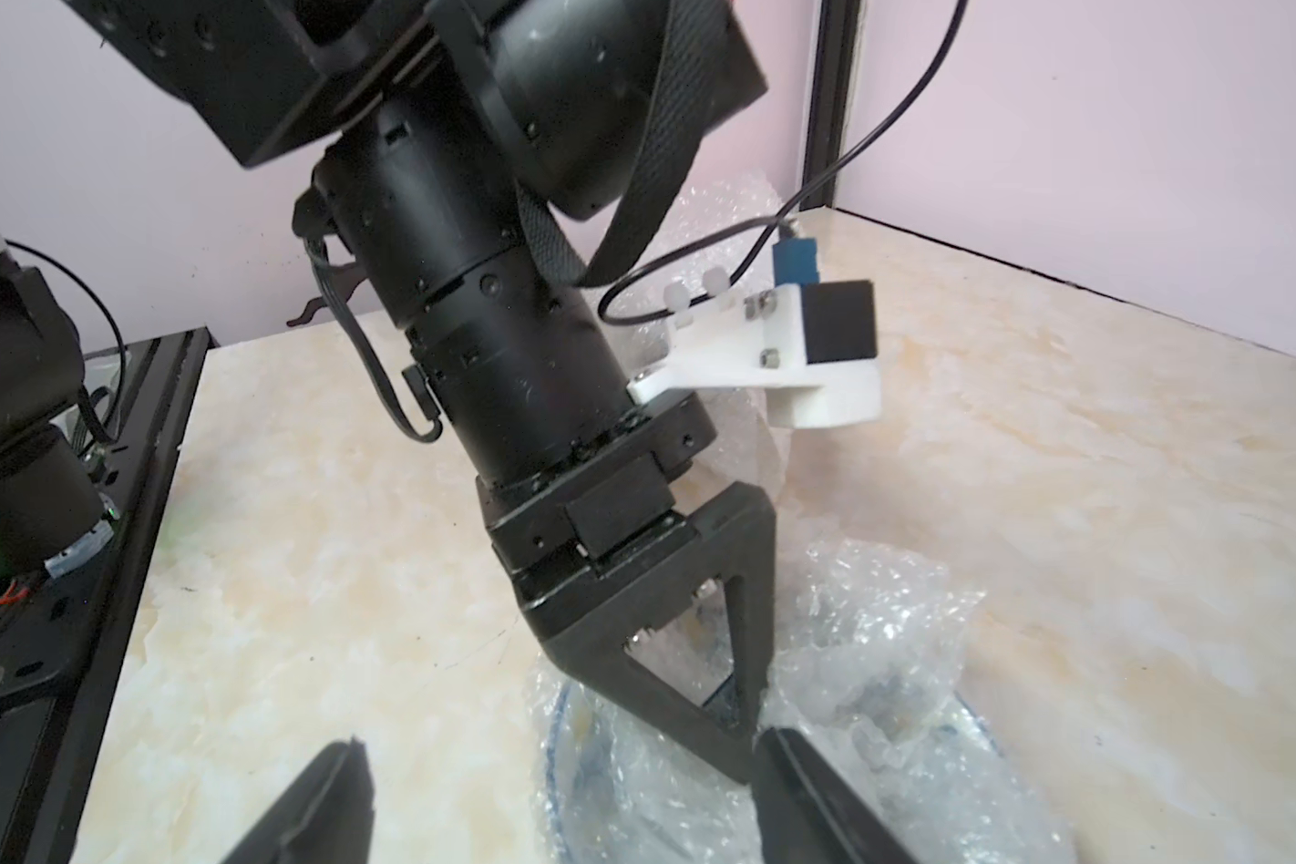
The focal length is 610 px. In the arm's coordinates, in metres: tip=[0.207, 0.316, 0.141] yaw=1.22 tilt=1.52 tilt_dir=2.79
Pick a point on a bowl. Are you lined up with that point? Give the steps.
Bowl: at (567, 750)
Spot straight below the gripper: below the image
Gap right in the image ~ -0.005 m
Gap up in the image ~ 0.051 m
Image right, in the arm's axes = (cos(yaw), sin(yaw)) = (cos(1.22), sin(1.22)) = (0.344, 0.939)
Image up, in the arm's axes = (-sin(yaw), cos(yaw)) = (-0.939, 0.344)
Move = gap right * image right + gap up * image up = -0.005 * (0.344, 0.939) + 0.051 * (-0.939, 0.344) = (-0.050, 0.013) m
Target = tip + move = (0.207, 0.316) + (-0.050, 0.013) = (0.157, 0.329) m
Distance to move = sqrt((-0.050)**2 + 0.013**2) = 0.052 m
Lined up (within 0.02 m)? 0.052 >= 0.02, so no
